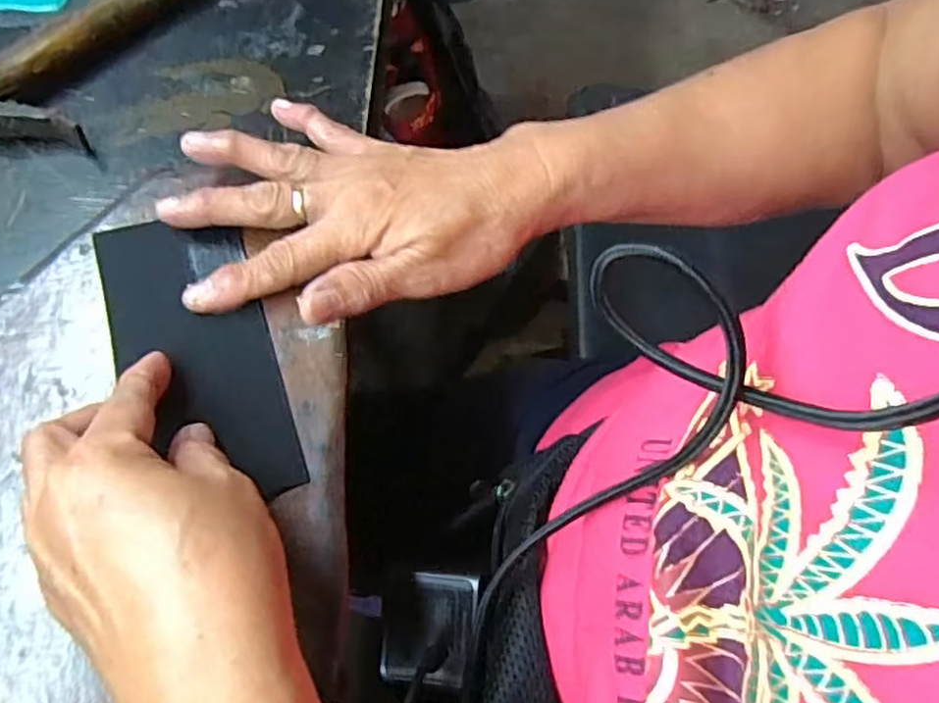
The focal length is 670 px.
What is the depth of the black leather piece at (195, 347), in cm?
29.8
